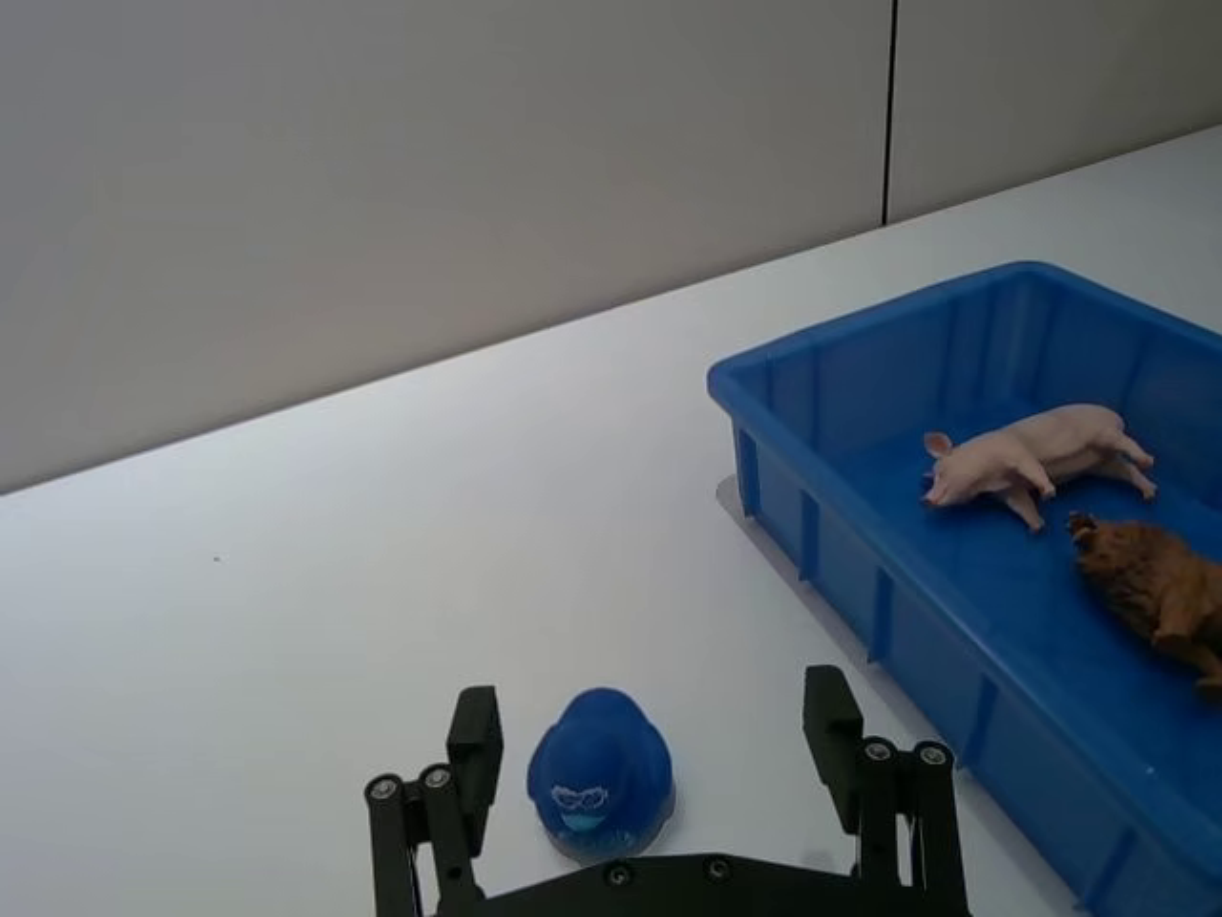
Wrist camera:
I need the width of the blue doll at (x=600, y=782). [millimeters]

44 millimeters

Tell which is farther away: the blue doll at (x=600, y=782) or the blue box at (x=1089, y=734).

The blue doll

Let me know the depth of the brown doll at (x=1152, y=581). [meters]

0.247 meters

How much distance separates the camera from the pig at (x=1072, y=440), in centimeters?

30.4 centimeters

